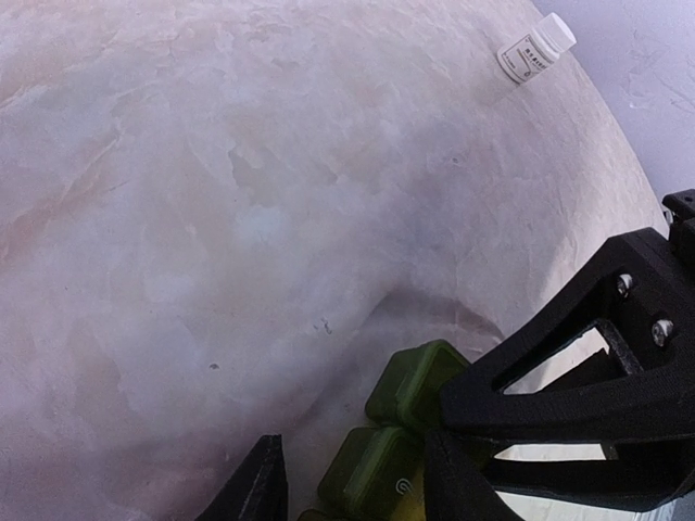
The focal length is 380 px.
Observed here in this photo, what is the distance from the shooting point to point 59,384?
0.246 feet

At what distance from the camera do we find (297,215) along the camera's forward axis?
0.411 feet

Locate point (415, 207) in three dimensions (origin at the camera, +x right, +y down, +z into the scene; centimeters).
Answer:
(2.7, -2.2, 15.4)

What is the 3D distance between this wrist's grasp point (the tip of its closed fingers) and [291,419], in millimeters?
21

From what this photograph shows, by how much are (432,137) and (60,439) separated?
187mm

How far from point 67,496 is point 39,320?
0.047 metres

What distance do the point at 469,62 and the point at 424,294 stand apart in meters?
0.175

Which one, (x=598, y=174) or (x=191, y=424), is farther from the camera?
(x=598, y=174)

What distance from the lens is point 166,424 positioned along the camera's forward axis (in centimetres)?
8.7

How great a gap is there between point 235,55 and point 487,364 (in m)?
0.138

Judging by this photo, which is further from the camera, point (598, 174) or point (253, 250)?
point (598, 174)

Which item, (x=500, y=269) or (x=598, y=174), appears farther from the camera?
(x=598, y=174)

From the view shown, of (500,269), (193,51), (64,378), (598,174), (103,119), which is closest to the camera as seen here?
(64,378)

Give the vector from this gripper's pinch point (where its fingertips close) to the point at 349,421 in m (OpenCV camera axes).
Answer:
(-0.001, 0.000, 0.019)

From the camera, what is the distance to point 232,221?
0.371 feet

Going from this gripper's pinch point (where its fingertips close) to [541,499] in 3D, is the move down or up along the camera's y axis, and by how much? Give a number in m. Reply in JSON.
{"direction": "down", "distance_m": 0.068}

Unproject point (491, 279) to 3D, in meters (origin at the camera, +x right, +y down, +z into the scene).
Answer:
(0.065, 0.008, 0.168)

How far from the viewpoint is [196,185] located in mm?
110

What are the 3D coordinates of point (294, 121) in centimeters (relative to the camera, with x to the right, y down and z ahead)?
(-2.0, -5.2, 13.6)

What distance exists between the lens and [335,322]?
0.121 metres

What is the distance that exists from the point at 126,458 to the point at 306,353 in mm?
61

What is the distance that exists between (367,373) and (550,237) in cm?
15.4

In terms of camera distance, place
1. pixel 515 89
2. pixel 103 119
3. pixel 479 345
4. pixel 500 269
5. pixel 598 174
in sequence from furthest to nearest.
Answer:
pixel 598 174, pixel 515 89, pixel 500 269, pixel 479 345, pixel 103 119

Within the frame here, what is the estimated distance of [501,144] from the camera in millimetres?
209

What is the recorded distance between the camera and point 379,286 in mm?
134

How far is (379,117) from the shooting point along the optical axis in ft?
0.525

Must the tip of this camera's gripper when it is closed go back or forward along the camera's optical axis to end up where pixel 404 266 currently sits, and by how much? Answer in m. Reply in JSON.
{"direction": "forward", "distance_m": 0.048}
